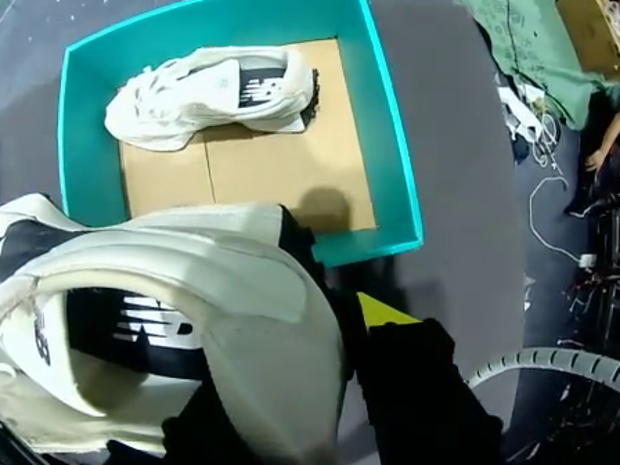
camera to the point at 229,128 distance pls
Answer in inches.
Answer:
14.6in
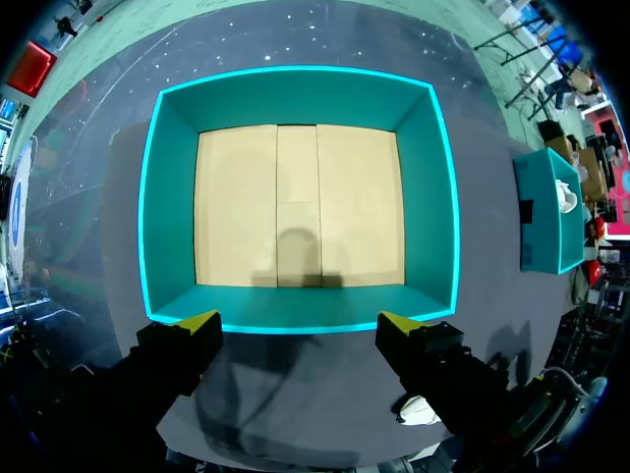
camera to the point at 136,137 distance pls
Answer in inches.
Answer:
12.1in
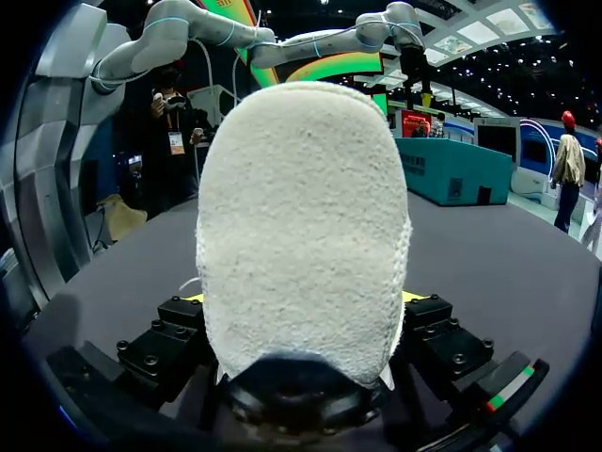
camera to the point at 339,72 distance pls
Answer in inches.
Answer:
225.1in
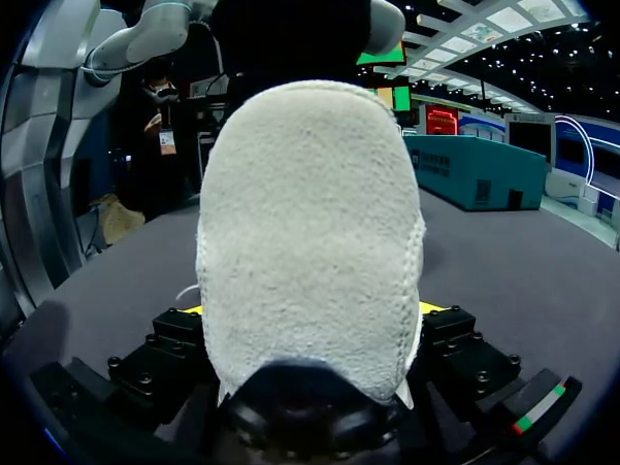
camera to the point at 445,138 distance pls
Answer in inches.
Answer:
14.6in
